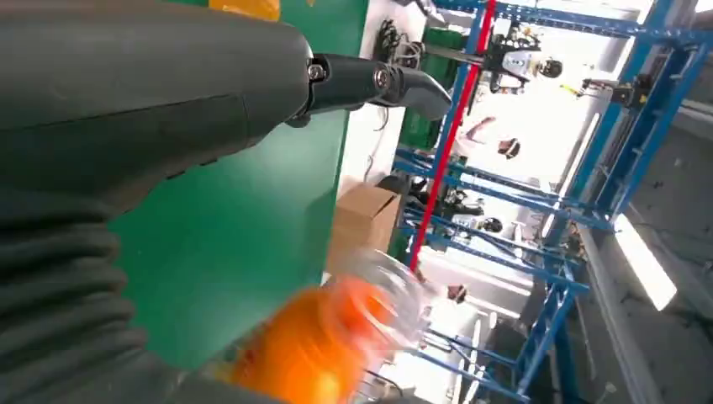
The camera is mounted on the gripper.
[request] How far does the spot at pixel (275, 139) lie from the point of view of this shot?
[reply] Roughly 59.2cm from the viewpoint.
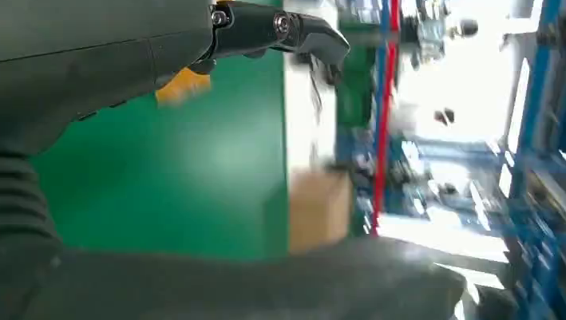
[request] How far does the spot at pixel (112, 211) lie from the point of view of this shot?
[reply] Roughly 39.2cm from the viewpoint.
